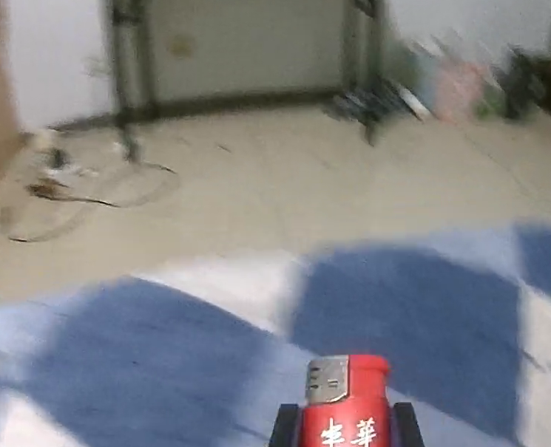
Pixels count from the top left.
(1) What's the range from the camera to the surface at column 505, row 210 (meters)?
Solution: ~1.354 meters
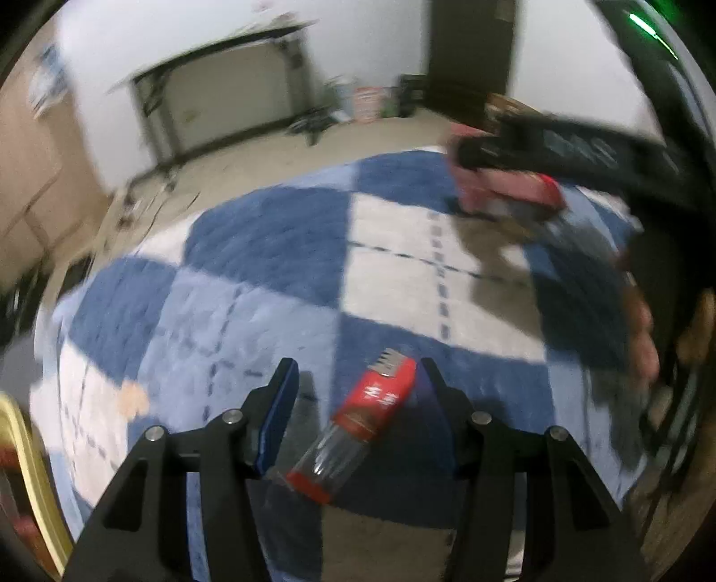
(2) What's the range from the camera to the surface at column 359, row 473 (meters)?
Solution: ~0.107 meters
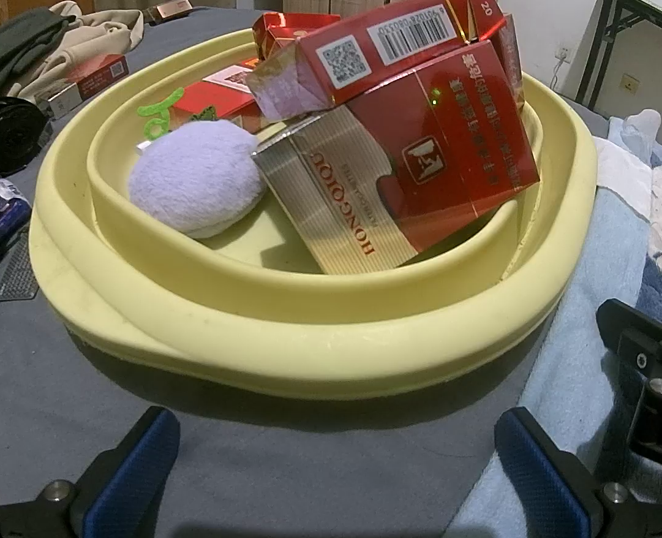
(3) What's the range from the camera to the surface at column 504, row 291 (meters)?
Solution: ~0.108 meters
